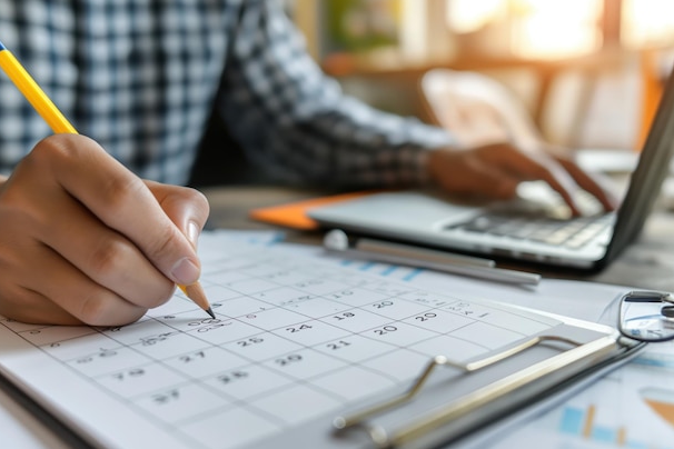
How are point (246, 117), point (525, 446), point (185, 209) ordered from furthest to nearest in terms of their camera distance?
point (246, 117), point (185, 209), point (525, 446)

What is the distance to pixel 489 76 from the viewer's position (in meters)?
2.40

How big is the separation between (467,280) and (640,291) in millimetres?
120

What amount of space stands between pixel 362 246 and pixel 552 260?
15 centimetres

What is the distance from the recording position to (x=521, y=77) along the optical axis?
241 centimetres

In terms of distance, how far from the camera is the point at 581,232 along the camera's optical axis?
532mm

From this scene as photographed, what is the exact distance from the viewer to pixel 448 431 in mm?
217

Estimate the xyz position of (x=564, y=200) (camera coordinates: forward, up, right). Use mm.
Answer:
(644, 25, 235)

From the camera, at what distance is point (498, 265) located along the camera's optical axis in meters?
0.49

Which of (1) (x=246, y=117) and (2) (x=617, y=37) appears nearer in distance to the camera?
(1) (x=246, y=117)

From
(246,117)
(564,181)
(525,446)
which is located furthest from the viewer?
(246,117)

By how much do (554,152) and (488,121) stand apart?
127 cm

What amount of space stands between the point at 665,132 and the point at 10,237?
0.45 meters

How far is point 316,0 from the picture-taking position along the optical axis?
7.56 feet

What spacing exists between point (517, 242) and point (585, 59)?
1905mm

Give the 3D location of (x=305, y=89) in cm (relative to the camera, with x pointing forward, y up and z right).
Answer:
(100, 22, -5)

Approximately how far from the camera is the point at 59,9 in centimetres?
79

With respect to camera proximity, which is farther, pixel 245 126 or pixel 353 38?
pixel 353 38

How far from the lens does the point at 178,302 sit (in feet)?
1.21

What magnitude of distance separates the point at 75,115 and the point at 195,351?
0.66 m

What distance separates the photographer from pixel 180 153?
39.3 inches

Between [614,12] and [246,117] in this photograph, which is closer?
[246,117]

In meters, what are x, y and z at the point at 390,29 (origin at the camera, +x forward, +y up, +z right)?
(2.39, 0.75, 0.21)
